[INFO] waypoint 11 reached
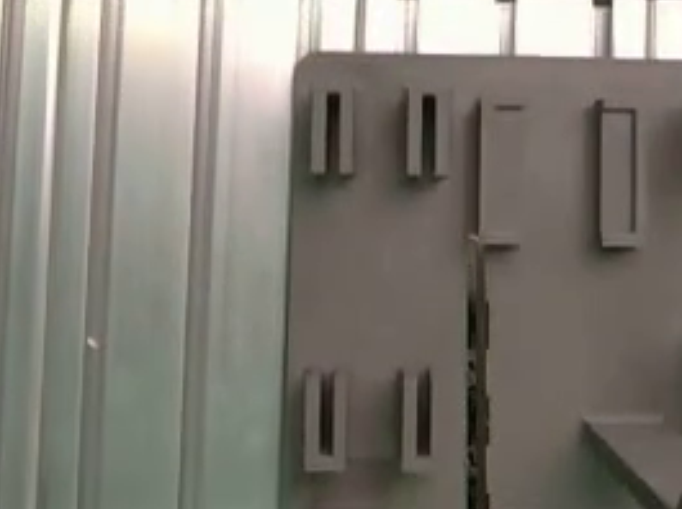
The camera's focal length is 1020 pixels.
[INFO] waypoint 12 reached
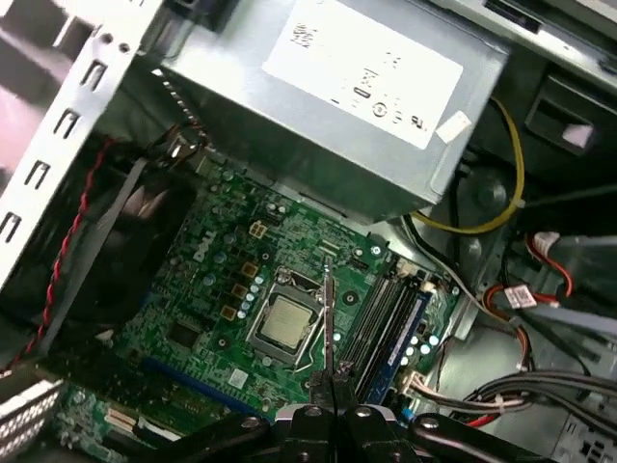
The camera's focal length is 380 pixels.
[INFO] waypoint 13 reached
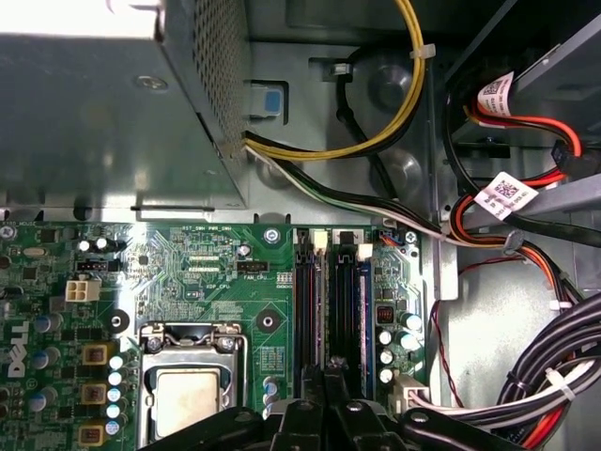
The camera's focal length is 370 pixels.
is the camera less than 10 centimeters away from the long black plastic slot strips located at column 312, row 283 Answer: no
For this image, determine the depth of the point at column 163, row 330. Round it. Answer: 18 centimeters
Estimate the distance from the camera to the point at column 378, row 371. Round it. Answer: 18 centimeters
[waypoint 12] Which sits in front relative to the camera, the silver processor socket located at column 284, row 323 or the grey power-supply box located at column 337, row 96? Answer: the grey power-supply box
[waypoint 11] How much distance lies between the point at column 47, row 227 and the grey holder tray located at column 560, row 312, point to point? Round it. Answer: 20 centimeters
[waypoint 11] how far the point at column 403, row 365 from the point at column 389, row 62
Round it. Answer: 12 centimeters
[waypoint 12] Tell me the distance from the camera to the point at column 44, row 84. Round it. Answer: 31 centimeters
